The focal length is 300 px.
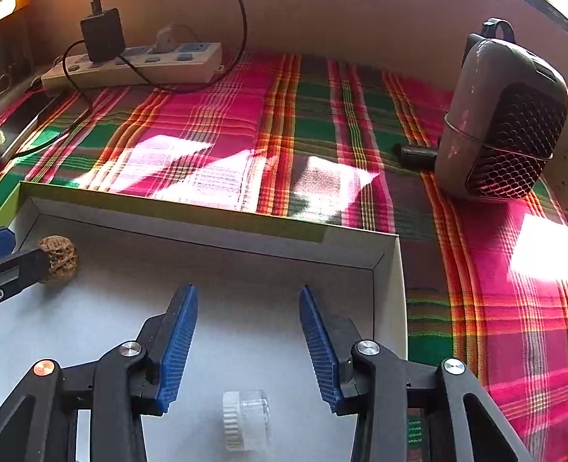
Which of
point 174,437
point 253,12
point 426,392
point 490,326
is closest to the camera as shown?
point 426,392

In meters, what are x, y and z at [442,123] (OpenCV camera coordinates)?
(0.187, -0.120, 0.295)

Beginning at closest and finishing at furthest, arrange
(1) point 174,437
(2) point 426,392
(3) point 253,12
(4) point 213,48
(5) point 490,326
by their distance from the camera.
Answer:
(2) point 426,392 < (1) point 174,437 < (5) point 490,326 < (4) point 213,48 < (3) point 253,12

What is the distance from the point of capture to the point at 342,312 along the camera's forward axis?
15.4cm

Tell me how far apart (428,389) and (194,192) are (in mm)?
177

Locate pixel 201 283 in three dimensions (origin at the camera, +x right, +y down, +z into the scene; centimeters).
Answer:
(-4.4, 2.9, 15.5)

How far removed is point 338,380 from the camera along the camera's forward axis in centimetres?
7.4

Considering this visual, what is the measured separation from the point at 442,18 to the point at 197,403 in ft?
1.541

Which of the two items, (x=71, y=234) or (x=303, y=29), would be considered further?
(x=303, y=29)

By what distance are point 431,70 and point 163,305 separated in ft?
1.435

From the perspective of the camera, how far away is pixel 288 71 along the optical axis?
32.5 cm

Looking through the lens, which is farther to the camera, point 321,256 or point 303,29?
point 303,29

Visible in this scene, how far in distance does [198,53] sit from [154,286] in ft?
0.893

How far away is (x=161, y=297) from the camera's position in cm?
14.7

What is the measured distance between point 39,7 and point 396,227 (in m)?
0.622

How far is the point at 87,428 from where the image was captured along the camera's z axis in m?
0.100

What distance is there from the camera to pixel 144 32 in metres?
0.341

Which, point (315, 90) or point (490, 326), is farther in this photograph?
point (315, 90)

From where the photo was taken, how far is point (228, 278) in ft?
0.521

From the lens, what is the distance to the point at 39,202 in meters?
0.155

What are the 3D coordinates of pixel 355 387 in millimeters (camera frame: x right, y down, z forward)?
(21, 42, 72)

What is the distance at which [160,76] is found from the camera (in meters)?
0.279

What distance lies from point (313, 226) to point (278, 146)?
0.353 feet
